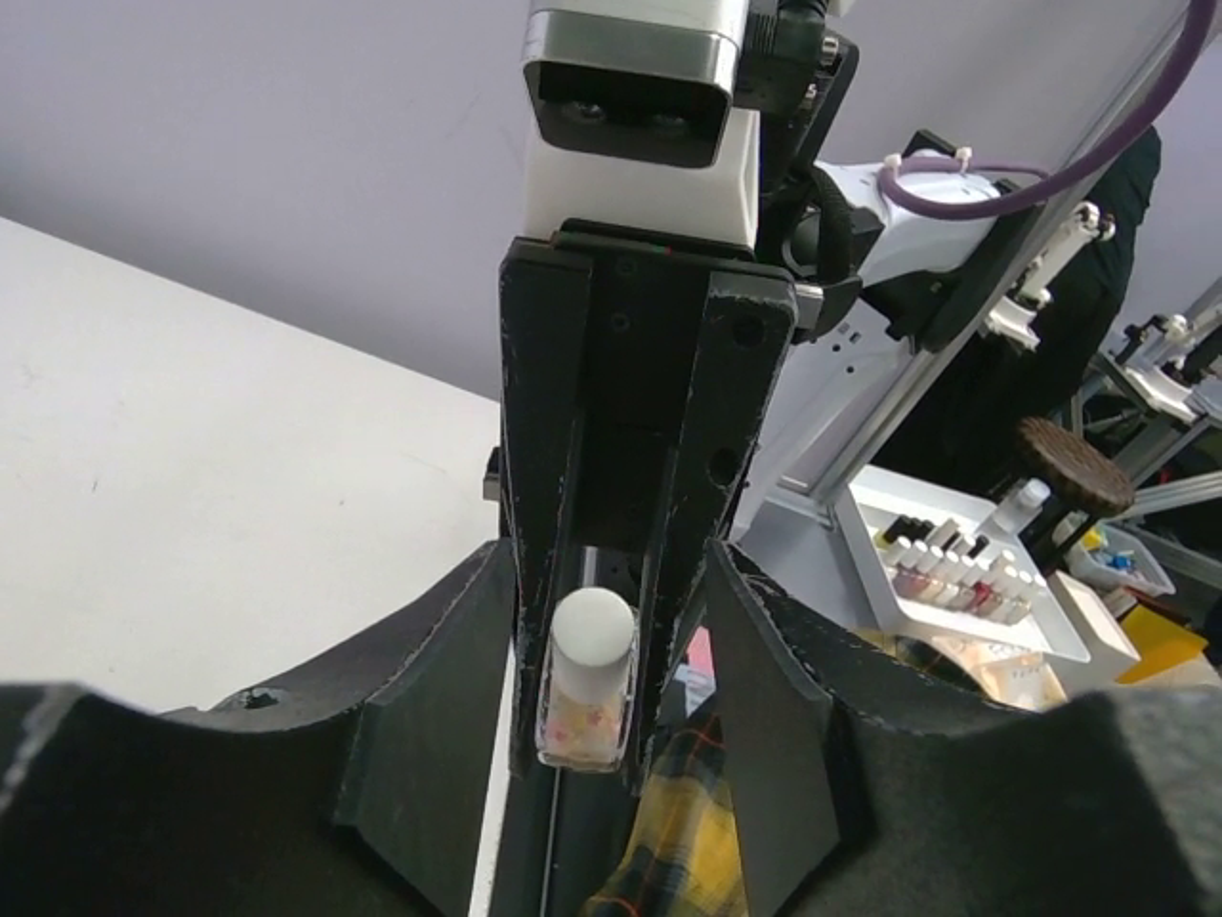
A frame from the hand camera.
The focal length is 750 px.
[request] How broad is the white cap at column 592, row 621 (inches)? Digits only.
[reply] 0.6
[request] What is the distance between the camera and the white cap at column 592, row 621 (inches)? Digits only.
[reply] 5.6
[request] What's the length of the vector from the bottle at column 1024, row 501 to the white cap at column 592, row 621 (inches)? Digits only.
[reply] 35.6
